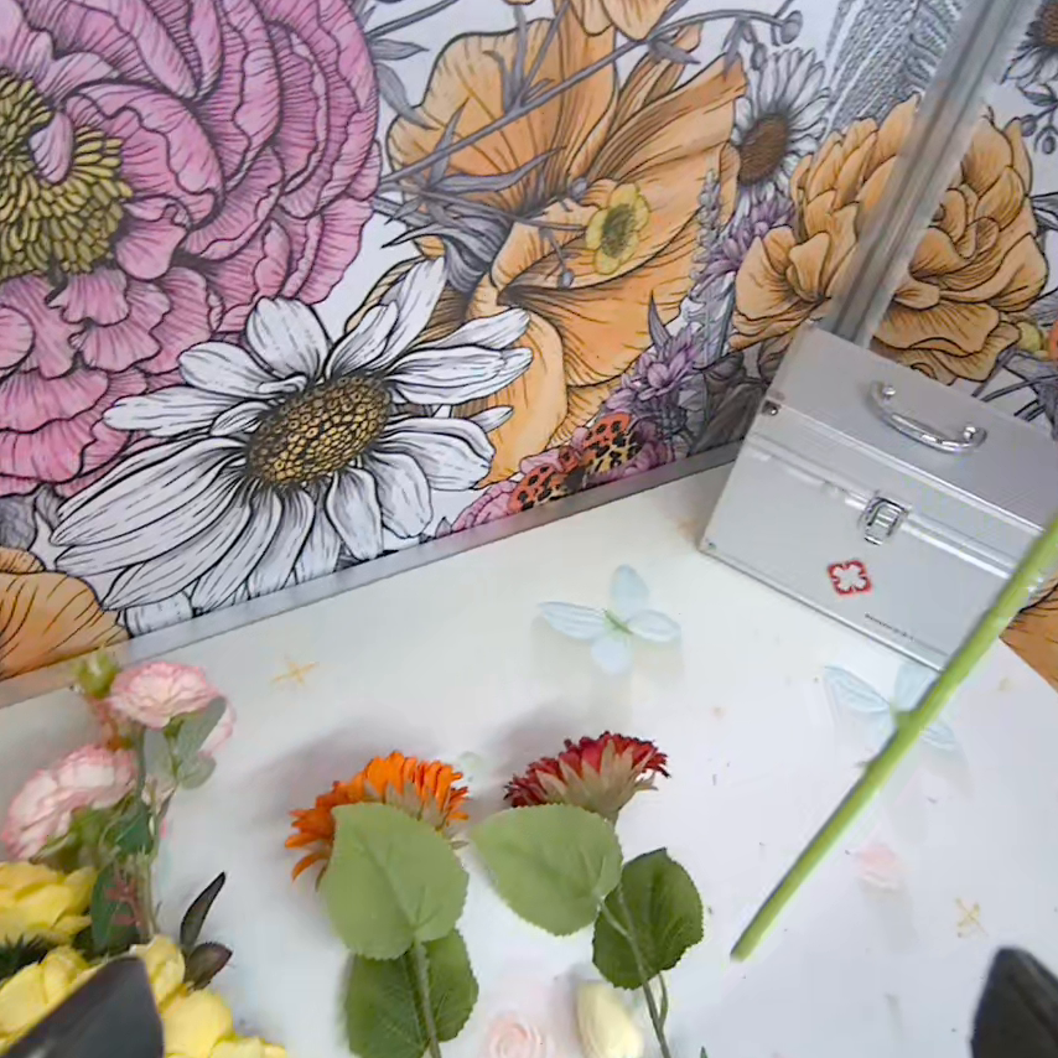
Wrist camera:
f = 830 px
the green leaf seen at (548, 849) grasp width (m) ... 0.08
